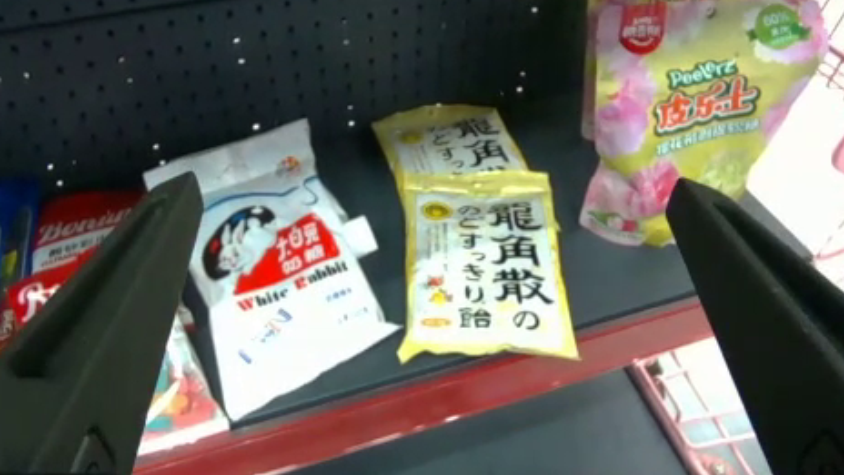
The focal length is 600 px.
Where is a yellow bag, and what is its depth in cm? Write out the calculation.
Pixel: (486, 282)
Edges: (408, 267), (559, 264)
Size in pixels = √((559 - 408)² + (267 - 264)²) = 151 px
True size ≈ 12.2 cm
Depth = focal length · true size / size in pixels = 600 · 12.2 / 151 = 48.5 cm
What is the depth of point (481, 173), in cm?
55.5
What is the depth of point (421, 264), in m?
0.480
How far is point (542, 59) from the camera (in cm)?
63.9
